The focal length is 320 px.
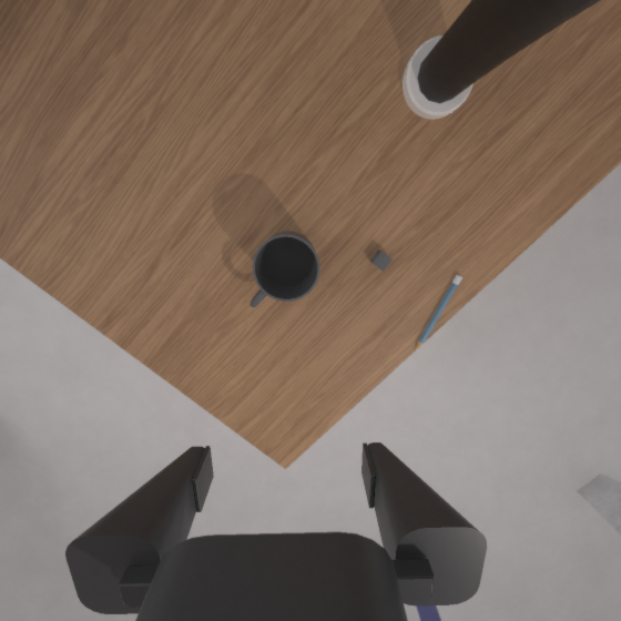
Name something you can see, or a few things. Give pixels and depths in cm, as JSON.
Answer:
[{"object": "pencil", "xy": [439, 311], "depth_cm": 52.0}, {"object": "cube", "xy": [380, 260], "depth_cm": 48.2}, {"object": "mug", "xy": [285, 267], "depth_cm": 49.8}]

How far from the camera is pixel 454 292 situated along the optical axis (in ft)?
1.713

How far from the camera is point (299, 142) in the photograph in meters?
0.454

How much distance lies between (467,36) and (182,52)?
13.57 inches

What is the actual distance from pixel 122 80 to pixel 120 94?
18 millimetres

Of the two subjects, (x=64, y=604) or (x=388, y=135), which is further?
(x=64, y=604)

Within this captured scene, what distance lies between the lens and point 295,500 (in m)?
1.672

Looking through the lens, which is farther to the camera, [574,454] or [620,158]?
[574,454]

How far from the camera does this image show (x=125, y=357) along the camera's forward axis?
4.666ft

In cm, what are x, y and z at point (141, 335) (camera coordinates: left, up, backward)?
(27.4, -4.0, -52.5)

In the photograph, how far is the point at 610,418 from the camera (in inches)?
62.87

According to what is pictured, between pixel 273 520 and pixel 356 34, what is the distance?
1964 millimetres

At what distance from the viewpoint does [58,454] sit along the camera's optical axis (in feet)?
5.075

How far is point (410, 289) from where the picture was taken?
519 mm

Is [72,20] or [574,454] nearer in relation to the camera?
[72,20]

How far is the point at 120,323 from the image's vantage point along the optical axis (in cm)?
51.8

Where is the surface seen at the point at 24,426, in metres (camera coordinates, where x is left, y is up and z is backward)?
(1.324, -0.537, -1.499)

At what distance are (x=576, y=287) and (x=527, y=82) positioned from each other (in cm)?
130.3
